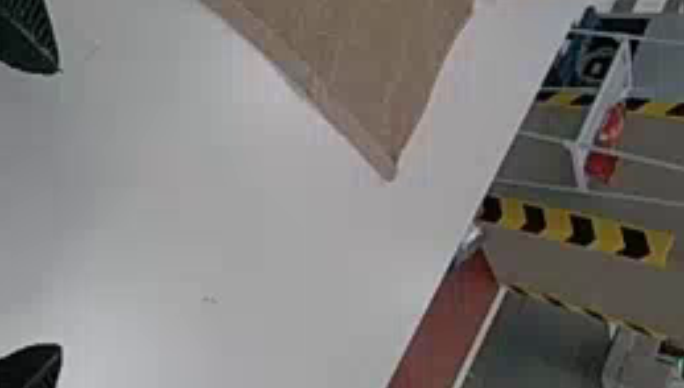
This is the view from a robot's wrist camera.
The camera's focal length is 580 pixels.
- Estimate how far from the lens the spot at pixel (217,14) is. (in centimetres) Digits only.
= 36.7
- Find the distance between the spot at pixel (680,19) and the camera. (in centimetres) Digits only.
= 271.4
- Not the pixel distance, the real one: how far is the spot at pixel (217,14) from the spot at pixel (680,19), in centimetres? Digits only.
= 290.1
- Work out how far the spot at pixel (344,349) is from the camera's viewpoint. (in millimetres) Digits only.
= 572
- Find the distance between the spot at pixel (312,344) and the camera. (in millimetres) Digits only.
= 527
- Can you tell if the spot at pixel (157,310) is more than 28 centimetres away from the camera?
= yes
